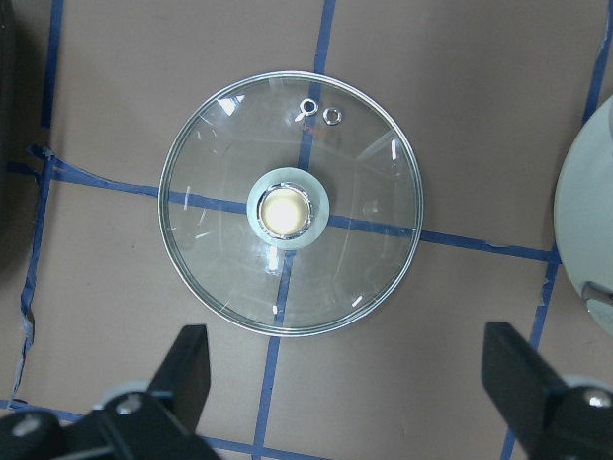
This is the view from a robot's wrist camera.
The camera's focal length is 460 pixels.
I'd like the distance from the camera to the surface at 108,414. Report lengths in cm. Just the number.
9.7
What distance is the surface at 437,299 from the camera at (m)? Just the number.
0.426
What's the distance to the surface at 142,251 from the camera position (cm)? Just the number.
43.2
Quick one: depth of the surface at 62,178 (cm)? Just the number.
42.5
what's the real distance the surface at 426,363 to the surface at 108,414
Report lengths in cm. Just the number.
38.2
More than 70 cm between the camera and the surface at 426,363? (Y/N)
N
